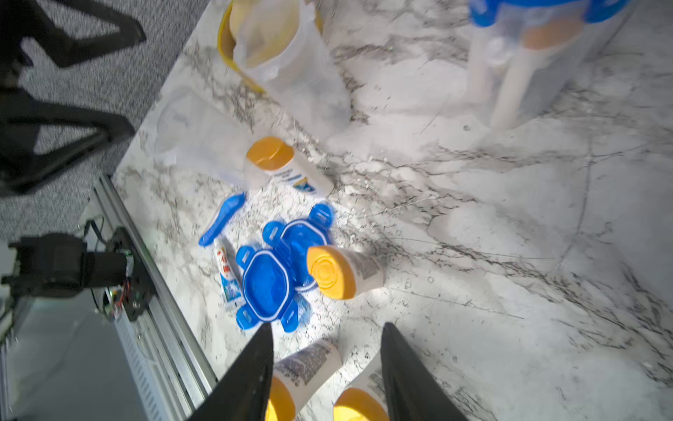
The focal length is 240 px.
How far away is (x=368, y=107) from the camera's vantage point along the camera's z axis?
1.029 feet

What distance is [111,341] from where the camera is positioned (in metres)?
0.443

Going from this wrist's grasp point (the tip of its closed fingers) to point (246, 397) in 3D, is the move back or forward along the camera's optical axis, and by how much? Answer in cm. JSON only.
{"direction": "back", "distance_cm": 2.9}

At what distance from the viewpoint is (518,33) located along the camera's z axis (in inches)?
5.39

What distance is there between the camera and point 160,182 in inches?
19.44

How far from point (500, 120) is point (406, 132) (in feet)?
0.301

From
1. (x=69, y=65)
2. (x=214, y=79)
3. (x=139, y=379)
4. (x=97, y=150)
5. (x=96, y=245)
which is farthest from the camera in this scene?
(x=96, y=245)

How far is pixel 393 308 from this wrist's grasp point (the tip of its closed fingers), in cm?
17.4

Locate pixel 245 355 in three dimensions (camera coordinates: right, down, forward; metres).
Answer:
(-0.026, 0.045, 0.075)

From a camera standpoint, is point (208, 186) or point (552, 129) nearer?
point (552, 129)

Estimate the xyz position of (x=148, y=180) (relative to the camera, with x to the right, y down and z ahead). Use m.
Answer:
(-0.395, -0.047, 0.516)

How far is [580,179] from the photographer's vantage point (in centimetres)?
20.5

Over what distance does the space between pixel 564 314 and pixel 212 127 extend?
37.0 cm

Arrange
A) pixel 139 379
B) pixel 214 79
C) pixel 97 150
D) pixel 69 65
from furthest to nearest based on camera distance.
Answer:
pixel 214 79 → pixel 139 379 → pixel 69 65 → pixel 97 150

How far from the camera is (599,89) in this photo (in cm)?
21.2

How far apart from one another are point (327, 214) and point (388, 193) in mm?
79

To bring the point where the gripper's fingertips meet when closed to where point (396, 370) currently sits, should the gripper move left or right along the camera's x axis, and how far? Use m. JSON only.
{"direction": "right", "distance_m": 0.021}

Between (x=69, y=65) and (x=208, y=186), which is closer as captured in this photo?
(x=69, y=65)

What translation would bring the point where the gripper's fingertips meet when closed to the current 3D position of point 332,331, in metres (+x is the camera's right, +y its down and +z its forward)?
(0.004, 0.085, 0.174)

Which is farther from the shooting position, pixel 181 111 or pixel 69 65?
pixel 181 111

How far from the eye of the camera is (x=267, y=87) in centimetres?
22.5

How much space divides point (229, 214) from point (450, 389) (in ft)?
1.120

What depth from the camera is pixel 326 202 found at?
310mm

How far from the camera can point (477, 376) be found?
8.09 inches

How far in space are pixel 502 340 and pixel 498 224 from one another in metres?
0.095

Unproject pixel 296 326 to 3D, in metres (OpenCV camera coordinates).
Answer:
(-0.037, 0.132, 0.273)

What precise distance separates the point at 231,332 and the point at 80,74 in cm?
64.6
